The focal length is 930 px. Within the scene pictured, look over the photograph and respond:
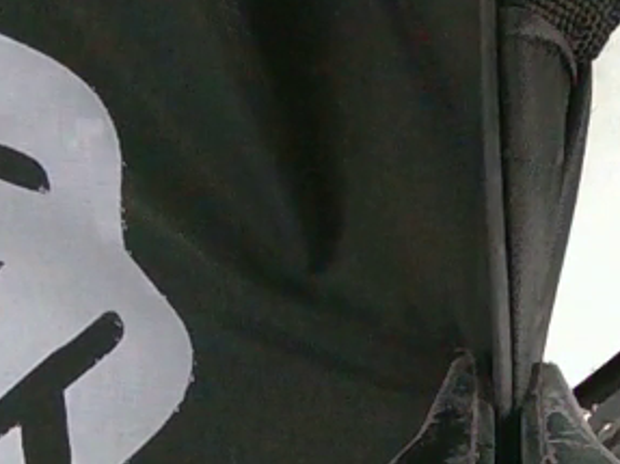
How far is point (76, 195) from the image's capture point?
8.64 inches

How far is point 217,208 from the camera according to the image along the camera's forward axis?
0.677 feet

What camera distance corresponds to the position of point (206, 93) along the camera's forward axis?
197mm

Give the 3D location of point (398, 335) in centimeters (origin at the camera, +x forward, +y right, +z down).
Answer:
(18.9, 1.8, 2.1)

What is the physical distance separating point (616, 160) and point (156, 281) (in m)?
0.146

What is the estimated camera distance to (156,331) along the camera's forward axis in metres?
0.221

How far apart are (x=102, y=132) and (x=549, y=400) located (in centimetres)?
12.9

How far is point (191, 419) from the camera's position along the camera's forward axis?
0.223 meters

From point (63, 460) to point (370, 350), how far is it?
0.257 feet

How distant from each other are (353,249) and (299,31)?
44 mm

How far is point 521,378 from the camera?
12.0cm

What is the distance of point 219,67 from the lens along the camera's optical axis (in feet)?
0.629

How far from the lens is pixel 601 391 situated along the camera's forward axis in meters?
0.284

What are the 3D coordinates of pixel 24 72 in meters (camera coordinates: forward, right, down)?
(0.215, -0.058, -0.033)

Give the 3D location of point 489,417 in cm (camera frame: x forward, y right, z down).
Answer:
(11.1, 2.2, 2.3)

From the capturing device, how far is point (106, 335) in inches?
8.79
